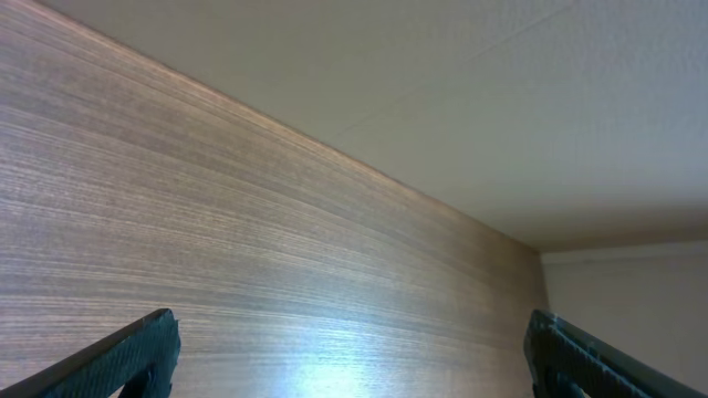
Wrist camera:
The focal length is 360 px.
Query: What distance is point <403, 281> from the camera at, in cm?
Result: The camera sees point <403, 281> at a depth of 53.7 cm.
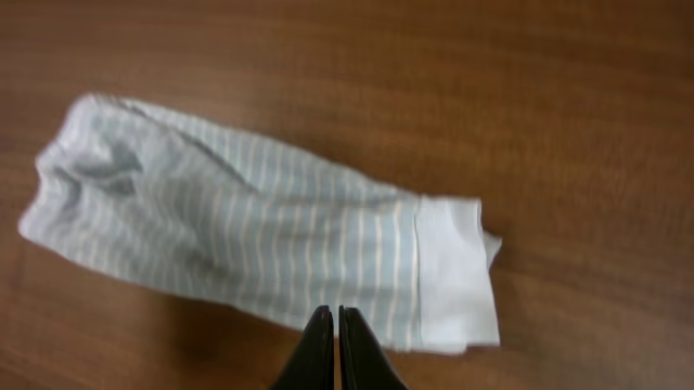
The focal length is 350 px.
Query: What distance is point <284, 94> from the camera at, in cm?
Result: The camera sees point <284, 94> at a depth of 22.6 cm.
